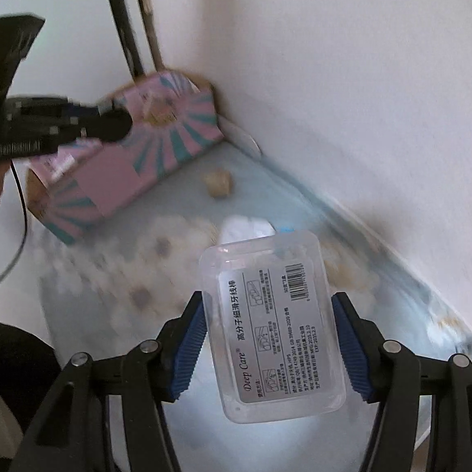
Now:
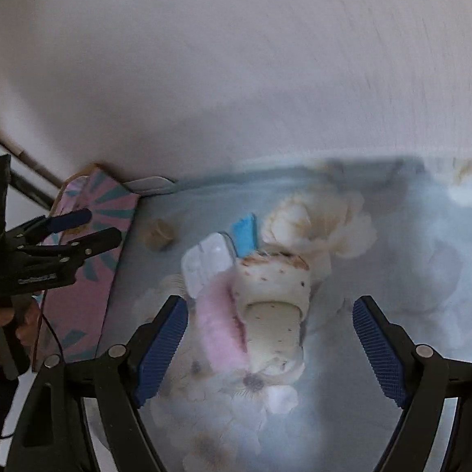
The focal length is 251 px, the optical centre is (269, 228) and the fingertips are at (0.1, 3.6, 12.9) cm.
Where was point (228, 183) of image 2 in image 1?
[301, 193]
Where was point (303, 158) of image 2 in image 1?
[367, 231]
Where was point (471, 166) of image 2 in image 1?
[452, 322]
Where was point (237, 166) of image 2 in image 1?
[321, 193]
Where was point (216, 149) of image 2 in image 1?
[315, 167]
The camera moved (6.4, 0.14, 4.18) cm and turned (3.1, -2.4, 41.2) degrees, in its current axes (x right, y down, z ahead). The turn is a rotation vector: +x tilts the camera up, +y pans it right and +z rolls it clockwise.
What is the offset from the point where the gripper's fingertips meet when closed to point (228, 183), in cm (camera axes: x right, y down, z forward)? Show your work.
Match in image 1: (301, 193)
Lens distortion: small
Corrected for the turn = (301, 193) rotated by (-3.1, 2.4, -41.2) degrees = (284, 190)
Parallax in x = 284 - 228 = 56 px
Pixels from centre = 284 - 269 = 15 px
Depth = (focal length * move right - pixels from centre * move ahead) / parallax = (251 * 6.4 - 15 * 4.18) / 56 = (1606.4 - 62.7) / 56 = 1543.7 / 56 = 27.6 cm
Right of the camera: about -4.6 cm
Down from the camera: about -5.1 cm
From the fingertips = (right, down, depth) - fingertips = (-4.6, -5.1, 27.6) - (0.1, 3.6, 12.9) = (-4.7, -8.7, 14.7) cm
Between the fingers? no
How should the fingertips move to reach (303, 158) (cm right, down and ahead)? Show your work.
Match in image 1: (367, 231)
Lens distortion: small
Corrected for the turn = (367, 231) rotated by (-3.1, 2.4, -41.2) degrees = (360, 174)
Parallax in x = 360 - 303 = 57 px
Pixels from centre = 360 - 269 = 91 px
Depth = (focal length * move right - pixels from centre * move ahead) / parallax = (251 * 6.4 - 91 * 4.18) / 57 = (1606.4 - 380.38) / 57 = 1226.02 / 57 = 21.5 cm
Right of the camera: about 3.1 cm
Down from the camera: about -6.2 cm
From the fingertips = (right, down, depth) - fingertips = (3.1, -6.2, 21.5) - (0.1, 3.6, 12.9) = (3.0, -9.8, 8.6) cm
Between the fingers? no
